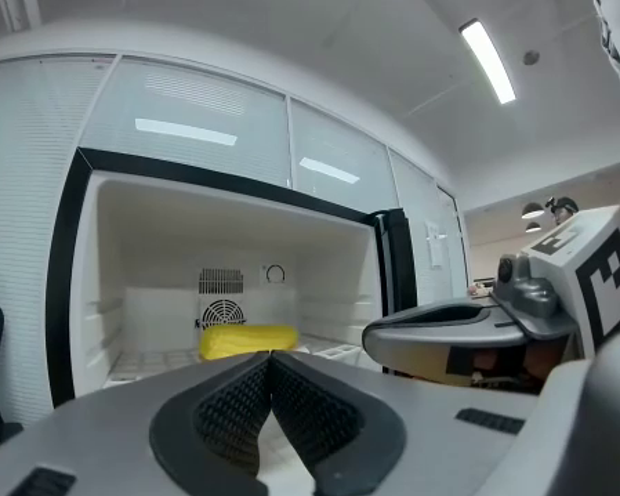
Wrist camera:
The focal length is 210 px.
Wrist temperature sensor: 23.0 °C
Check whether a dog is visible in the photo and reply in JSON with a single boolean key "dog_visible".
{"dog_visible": false}
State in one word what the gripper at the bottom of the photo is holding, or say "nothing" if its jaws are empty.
Nothing
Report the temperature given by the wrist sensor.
It reads 23.0 °C.
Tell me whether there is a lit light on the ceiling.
Yes, there is one.
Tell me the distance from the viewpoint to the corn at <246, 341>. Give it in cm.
22.7
